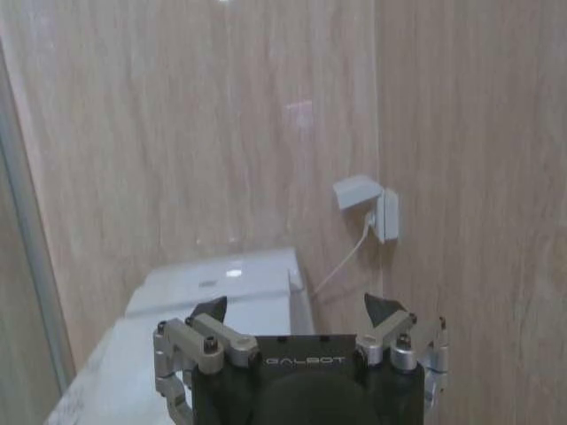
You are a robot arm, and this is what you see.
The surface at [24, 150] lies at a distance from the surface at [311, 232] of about 82.2 cm.
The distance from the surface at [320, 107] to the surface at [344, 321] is 49.7 cm.
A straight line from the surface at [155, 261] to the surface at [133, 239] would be 7.9 cm long.
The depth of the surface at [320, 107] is 78.8 cm.
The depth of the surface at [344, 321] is 90.2 cm.
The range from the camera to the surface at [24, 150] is 78.8 cm.
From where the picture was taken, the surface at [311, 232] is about 84.9 cm away.
